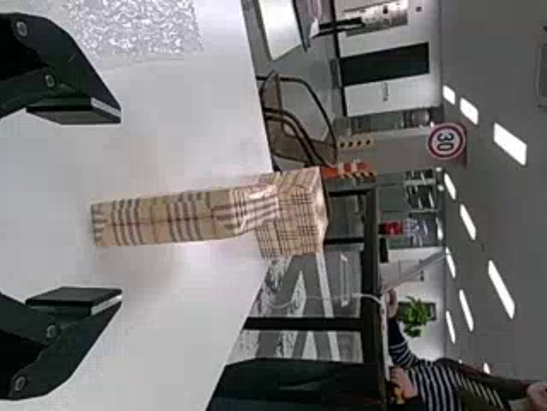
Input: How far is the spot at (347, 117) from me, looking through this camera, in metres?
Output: Along the camera's viewing axis, the spot at (347, 117) is 7.696 m out.
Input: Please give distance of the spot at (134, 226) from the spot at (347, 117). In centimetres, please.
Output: The straight-line distance between the spot at (134, 226) and the spot at (347, 117) is 784.9 cm.
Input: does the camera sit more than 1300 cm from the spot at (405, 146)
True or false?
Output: false
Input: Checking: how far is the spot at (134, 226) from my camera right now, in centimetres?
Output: The spot at (134, 226) sits 24.6 cm from the camera.
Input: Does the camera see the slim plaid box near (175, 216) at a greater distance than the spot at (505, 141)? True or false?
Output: false
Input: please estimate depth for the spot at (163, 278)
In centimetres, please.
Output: Seen from the camera, the spot at (163, 278) lies at a depth of 33.1 cm.
